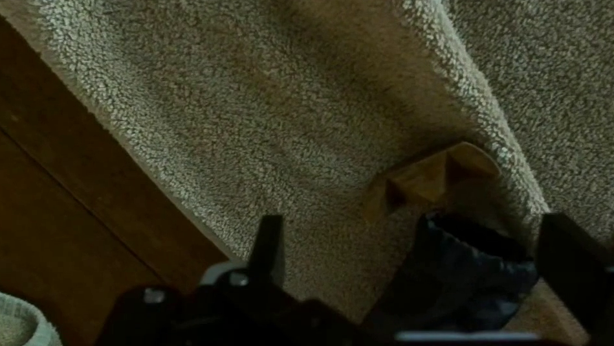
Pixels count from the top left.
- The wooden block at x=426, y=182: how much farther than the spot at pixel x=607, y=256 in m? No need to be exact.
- approx. 0.13 m
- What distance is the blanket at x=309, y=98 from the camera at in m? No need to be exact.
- approx. 0.26 m
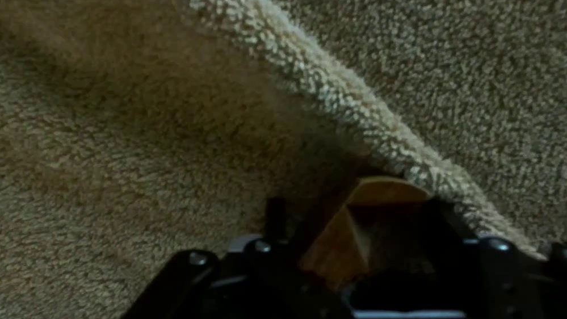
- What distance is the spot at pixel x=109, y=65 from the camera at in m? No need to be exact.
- approx. 0.14 m
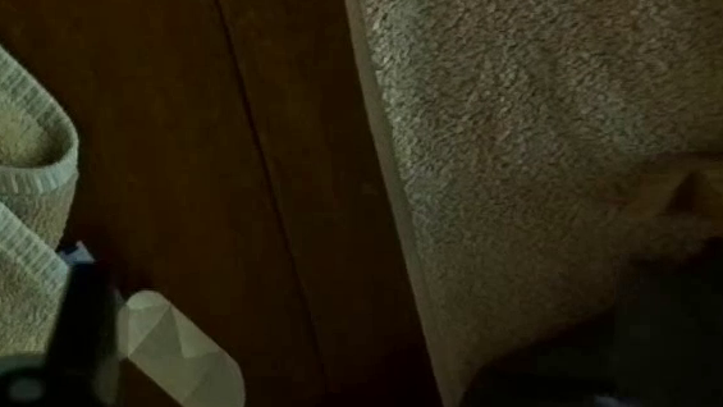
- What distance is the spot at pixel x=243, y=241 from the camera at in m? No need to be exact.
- approx. 0.42 m
